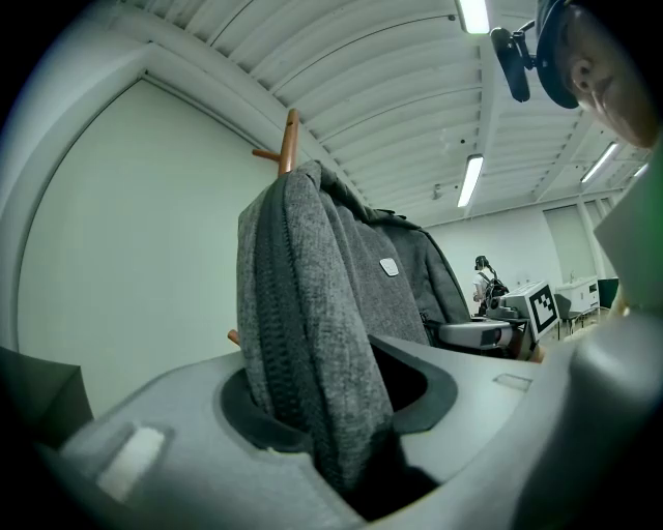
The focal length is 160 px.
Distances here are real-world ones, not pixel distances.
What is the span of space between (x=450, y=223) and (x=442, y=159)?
1983 mm

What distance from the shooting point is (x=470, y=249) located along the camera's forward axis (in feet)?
9.296

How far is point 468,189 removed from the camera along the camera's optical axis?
172.4 cm

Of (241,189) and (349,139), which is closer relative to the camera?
(241,189)

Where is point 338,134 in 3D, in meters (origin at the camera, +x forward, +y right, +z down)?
(1.408, 0.062, -1.397)

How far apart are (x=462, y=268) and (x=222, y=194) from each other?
421.3 cm

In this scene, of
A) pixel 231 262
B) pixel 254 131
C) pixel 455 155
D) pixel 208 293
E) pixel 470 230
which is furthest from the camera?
pixel 470 230

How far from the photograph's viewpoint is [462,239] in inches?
116.29

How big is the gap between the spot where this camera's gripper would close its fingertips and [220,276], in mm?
931

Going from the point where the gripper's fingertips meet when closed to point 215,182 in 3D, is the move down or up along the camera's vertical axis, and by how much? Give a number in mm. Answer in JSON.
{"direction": "up", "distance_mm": 576}

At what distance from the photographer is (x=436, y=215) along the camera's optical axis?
3126mm

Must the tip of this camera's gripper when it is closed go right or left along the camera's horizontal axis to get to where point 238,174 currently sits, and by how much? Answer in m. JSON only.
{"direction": "left", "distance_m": 0.702}

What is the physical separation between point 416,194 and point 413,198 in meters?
0.122

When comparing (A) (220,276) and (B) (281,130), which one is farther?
(B) (281,130)

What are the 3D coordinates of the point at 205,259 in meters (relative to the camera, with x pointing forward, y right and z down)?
(0.723, -0.698, -0.020)

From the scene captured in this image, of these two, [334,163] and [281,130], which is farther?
[334,163]

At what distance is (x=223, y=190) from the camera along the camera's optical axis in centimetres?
85.7

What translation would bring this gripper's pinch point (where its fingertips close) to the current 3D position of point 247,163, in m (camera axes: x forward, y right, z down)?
(0.924, -0.691, -0.854)

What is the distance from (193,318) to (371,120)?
85.14 inches

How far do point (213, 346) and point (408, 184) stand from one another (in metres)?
3.002

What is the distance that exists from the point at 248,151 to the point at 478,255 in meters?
4.345

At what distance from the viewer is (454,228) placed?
3.078 m

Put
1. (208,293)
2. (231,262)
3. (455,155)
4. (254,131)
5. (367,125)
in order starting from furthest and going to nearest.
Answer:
1. (455,155)
2. (367,125)
3. (254,131)
4. (231,262)
5. (208,293)

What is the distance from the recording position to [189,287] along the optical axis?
0.623 metres

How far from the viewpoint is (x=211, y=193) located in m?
0.785

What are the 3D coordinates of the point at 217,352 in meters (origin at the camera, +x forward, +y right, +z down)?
(0.658, -0.619, 0.482)

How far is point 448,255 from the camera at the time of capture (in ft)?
10.233
